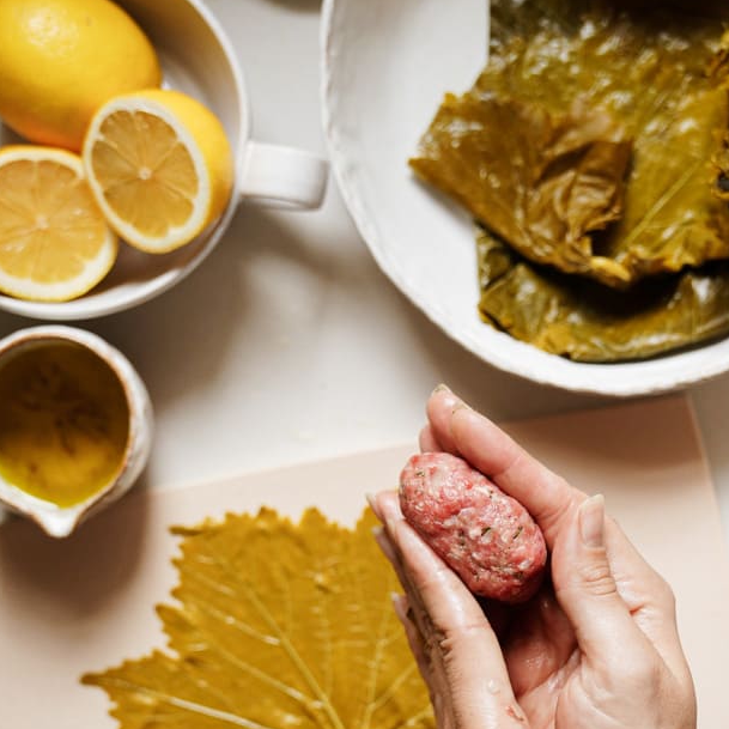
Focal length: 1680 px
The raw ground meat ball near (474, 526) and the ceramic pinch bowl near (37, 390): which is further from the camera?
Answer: That would be the ceramic pinch bowl.
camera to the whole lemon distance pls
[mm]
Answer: Somewhere near 678 mm.
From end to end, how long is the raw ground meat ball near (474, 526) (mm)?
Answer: I'd say 67 mm.
